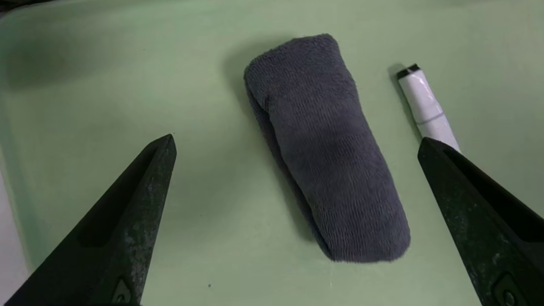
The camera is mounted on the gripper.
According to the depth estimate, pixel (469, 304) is 9in from the camera.
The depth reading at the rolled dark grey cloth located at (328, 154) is 6in.
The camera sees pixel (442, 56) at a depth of 9in.
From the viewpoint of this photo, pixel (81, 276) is 3in away.
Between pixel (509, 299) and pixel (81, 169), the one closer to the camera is pixel (509, 299).
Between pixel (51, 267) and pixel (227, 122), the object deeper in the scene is pixel (227, 122).
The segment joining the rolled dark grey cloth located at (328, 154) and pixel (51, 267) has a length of 5in.
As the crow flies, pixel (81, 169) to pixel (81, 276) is 6in.
